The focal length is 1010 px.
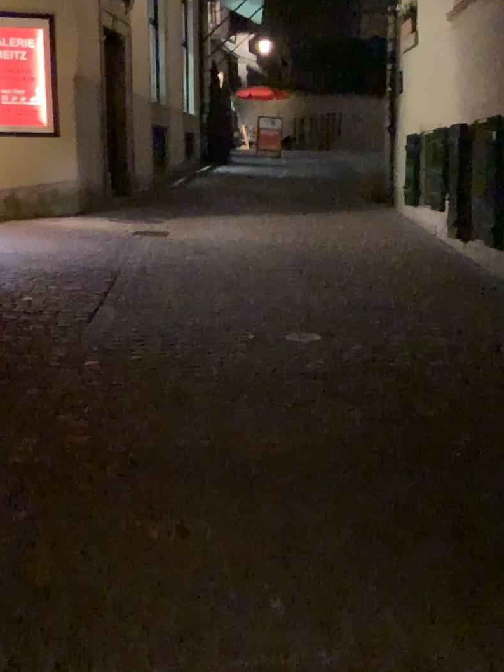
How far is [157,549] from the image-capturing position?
120 inches

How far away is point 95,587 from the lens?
2818 millimetres

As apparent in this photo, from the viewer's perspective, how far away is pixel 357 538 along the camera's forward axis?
3081 millimetres

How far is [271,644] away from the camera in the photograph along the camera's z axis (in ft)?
8.11

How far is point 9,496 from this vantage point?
11.5 ft

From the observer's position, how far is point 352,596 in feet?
8.90
